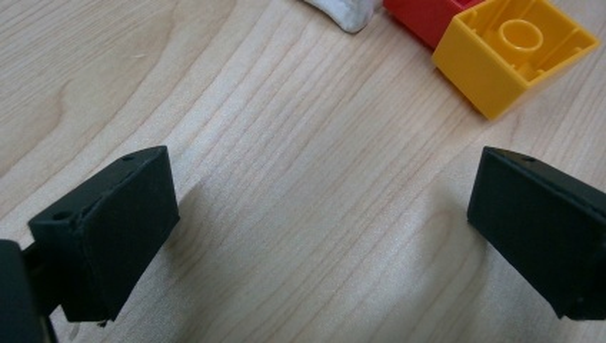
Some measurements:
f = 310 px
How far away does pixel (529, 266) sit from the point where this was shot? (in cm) 6.5 cm.
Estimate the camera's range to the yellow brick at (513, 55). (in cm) 9.4 cm.
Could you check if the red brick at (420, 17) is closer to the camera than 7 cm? No.
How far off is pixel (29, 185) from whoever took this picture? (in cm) 9.7 cm.
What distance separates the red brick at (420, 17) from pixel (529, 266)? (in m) 0.091 m.
